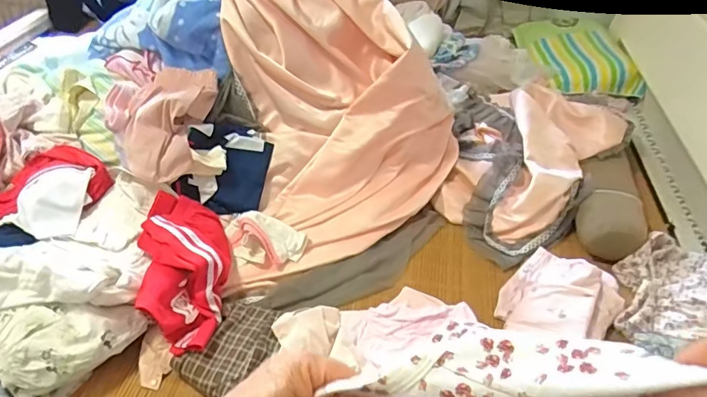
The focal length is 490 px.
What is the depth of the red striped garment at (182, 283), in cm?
84.9
